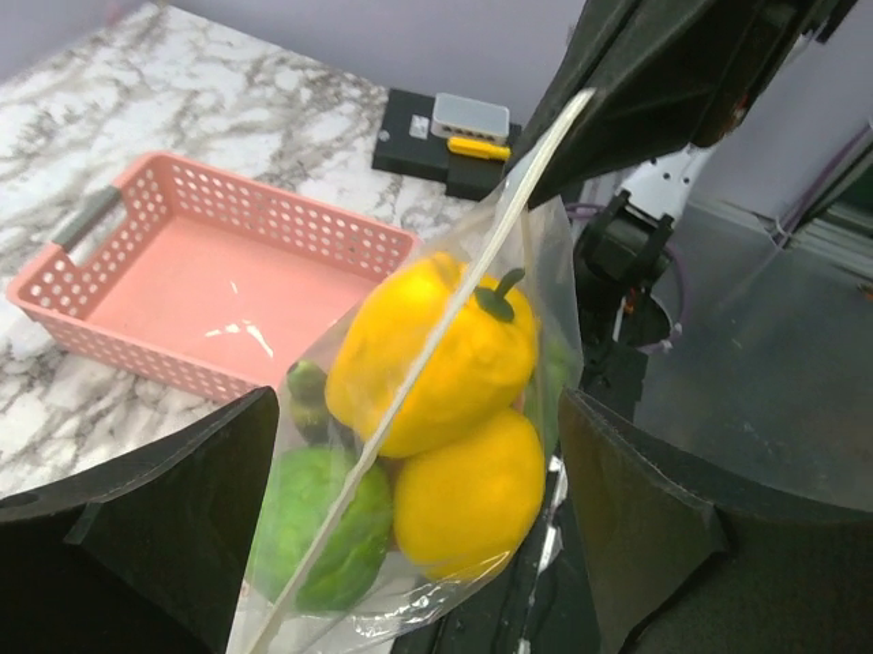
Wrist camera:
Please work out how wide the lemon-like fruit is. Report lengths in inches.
2.9 in.

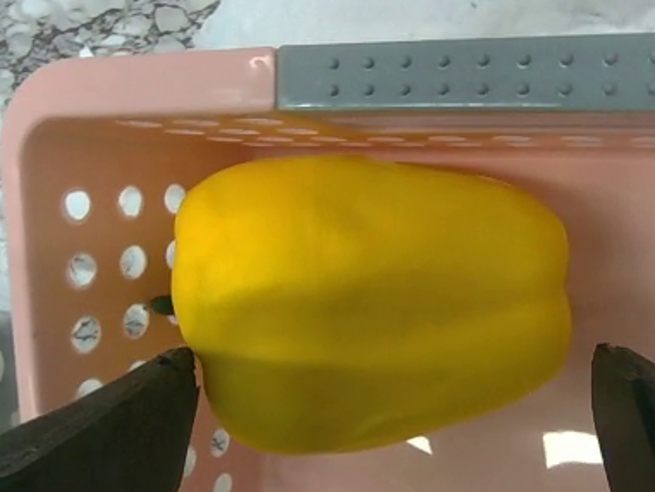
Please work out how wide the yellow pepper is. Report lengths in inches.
3.4 in.

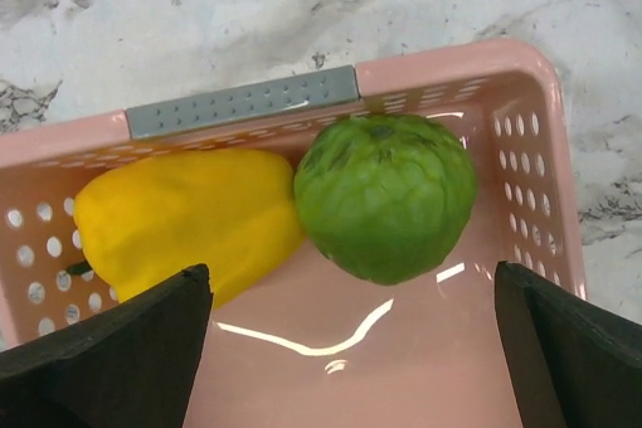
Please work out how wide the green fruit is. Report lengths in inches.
2.7 in.

